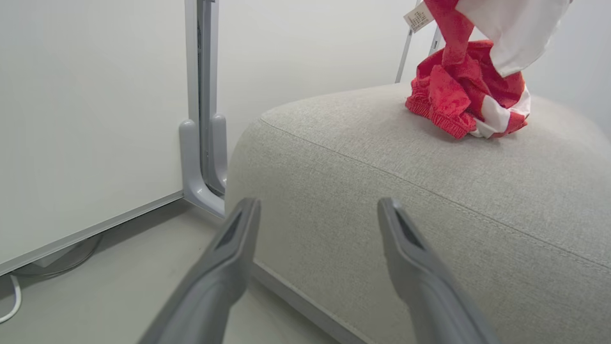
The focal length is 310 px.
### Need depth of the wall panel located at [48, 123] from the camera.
Approximately 477 millimeters.

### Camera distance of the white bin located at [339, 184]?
I can't spot any white bin.

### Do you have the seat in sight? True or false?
true

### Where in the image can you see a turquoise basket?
No turquoise basket in view, so I can't say.

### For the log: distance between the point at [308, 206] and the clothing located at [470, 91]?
Estimated: 249 millimeters.

